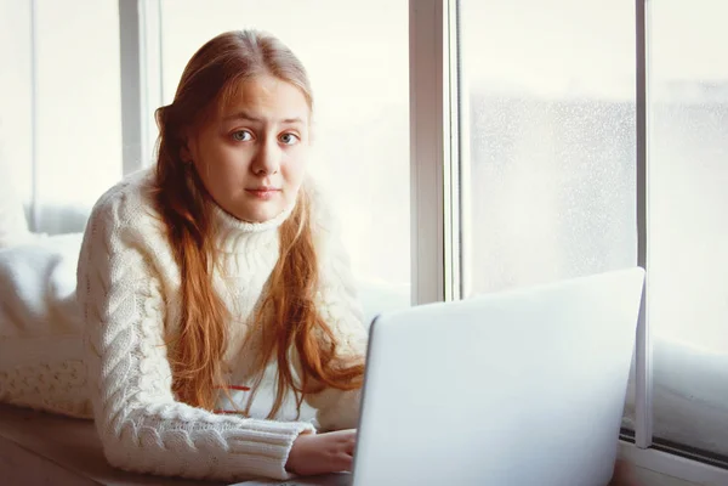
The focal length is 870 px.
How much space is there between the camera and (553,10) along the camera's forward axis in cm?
125

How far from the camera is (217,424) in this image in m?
1.05

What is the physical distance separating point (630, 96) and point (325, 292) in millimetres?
541

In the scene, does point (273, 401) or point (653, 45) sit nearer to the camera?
point (653, 45)

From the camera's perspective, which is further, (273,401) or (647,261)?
(273,401)

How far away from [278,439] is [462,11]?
0.78 m

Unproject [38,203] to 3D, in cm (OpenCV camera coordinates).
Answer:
(-84, -10, 224)

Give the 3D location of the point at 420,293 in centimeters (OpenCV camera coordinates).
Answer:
(10, 9, 150)

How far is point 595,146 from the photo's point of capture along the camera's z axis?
1220 millimetres

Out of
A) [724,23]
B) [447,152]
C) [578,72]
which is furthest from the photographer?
[447,152]

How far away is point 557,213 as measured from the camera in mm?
1275

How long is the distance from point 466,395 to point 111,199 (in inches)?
25.3

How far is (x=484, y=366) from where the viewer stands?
86 cm

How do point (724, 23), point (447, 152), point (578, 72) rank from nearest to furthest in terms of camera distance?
point (724, 23) < point (578, 72) < point (447, 152)

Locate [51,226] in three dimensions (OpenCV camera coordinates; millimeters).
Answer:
(-800, -42, 2240)

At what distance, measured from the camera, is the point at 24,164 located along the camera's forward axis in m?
2.24

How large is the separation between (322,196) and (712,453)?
0.70m

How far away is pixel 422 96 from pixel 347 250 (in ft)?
1.02

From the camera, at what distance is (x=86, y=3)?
2242mm

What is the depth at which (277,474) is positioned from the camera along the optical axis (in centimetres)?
100

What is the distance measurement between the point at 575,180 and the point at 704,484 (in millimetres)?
439

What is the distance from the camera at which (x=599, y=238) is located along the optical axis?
4.00ft

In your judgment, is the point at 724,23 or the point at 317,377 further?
the point at 317,377
